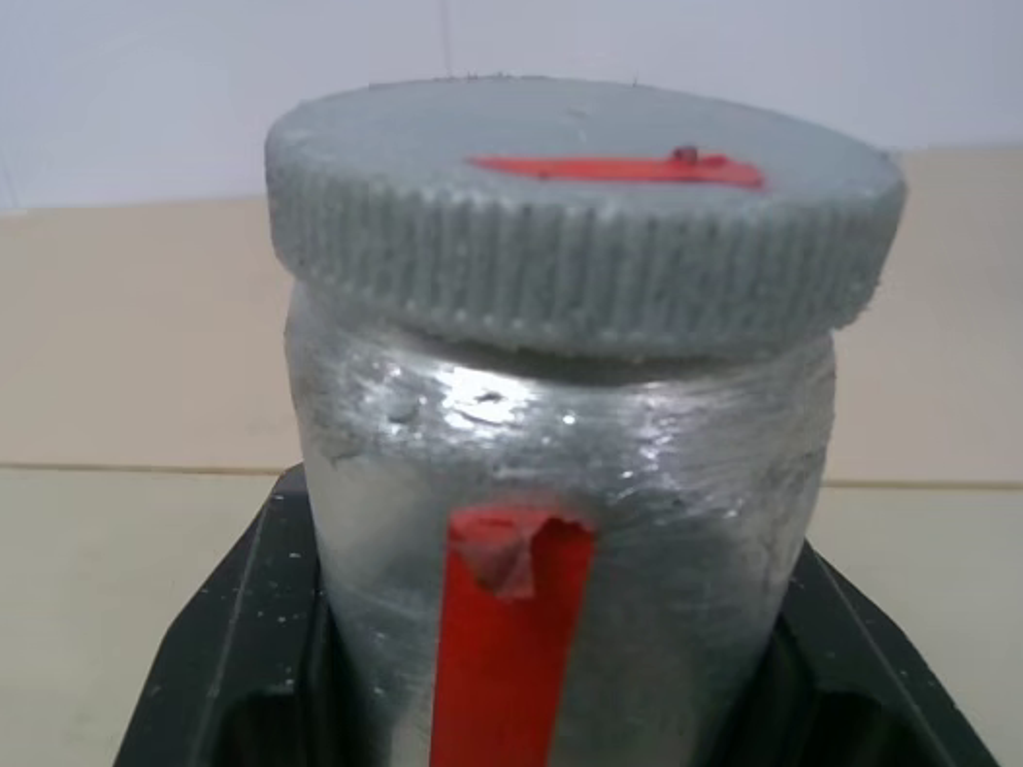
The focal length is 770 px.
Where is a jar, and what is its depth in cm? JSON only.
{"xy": [618, 387], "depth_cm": 5.3}
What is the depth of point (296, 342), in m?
0.061
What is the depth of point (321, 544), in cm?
6.4
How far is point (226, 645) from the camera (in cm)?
6.0
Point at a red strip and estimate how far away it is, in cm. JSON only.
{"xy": [490, 754], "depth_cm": 5.9}
